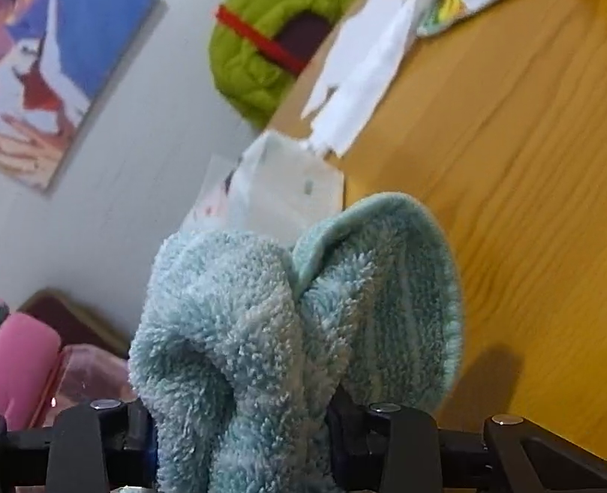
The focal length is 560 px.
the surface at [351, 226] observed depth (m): 0.12
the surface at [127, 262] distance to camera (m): 2.10
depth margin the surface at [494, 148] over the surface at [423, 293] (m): 0.15
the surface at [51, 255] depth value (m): 2.03
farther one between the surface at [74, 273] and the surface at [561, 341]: surface at [74, 273]
